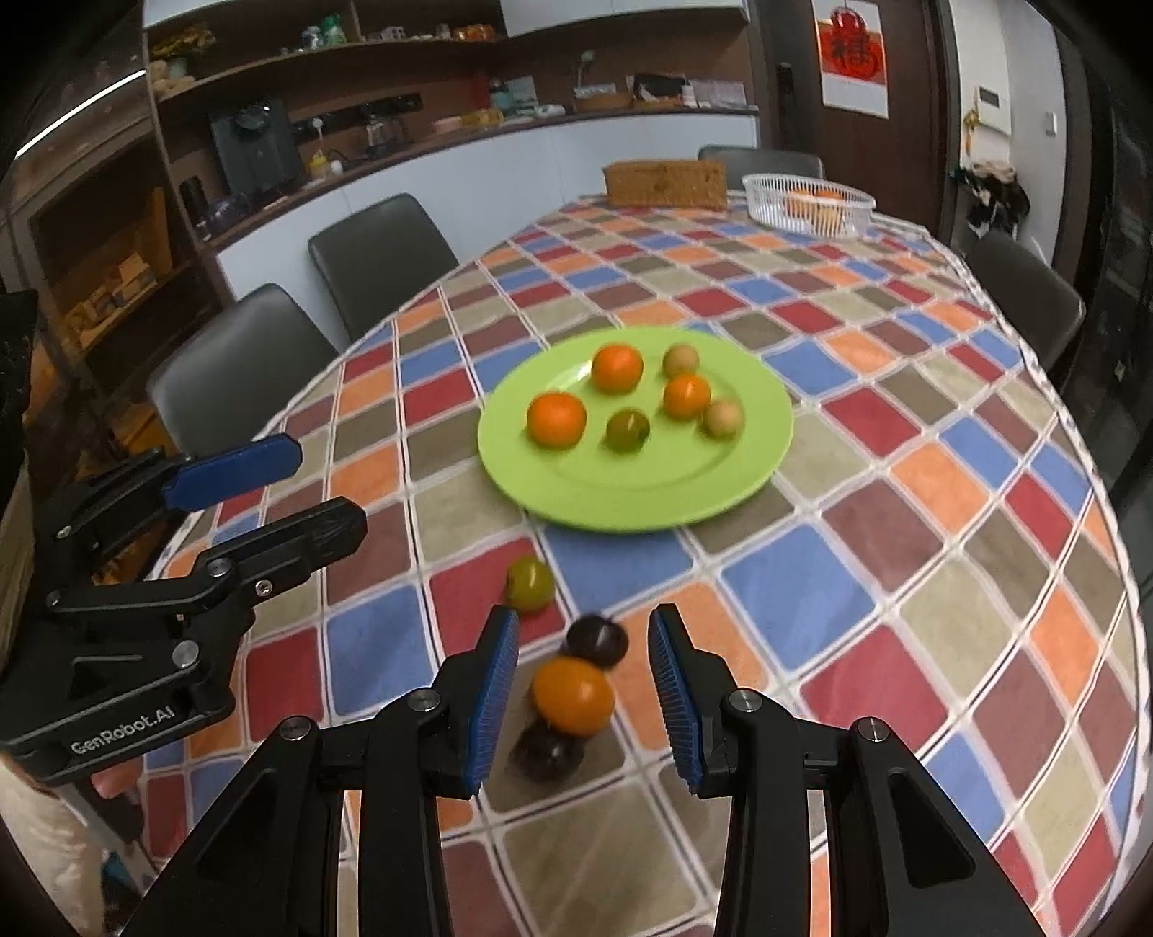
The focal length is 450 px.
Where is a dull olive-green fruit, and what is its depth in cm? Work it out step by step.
Pixel: (626, 431)
Endpoints: (606, 430), (650, 430)
Size in the image = 650 - 606 = 44 px
Physical size: about 2.9 cm
Depth = focal length * physical size / size in the image = 450 * 2.9 / 44 = 29.7 cm
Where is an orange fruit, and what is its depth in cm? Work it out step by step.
Pixel: (558, 418)
Endpoints: (527, 419), (586, 419)
Size in the image = 586 - 527 = 59 px
Physical size: about 3.9 cm
Depth = focal length * physical size / size in the image = 450 * 3.9 / 59 = 29.7 cm
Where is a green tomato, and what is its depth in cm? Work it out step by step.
Pixel: (530, 584)
Endpoints: (530, 556), (530, 613)
Size in the image = 613 - 556 = 57 px
Physical size: about 2.9 cm
Depth = focal length * physical size / size in the image = 450 * 2.9 / 57 = 22.9 cm
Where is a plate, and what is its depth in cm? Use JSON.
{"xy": [686, 476], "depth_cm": 27.1}
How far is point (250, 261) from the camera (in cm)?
67.8
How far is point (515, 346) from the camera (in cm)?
43.0
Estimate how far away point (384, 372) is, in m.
0.45
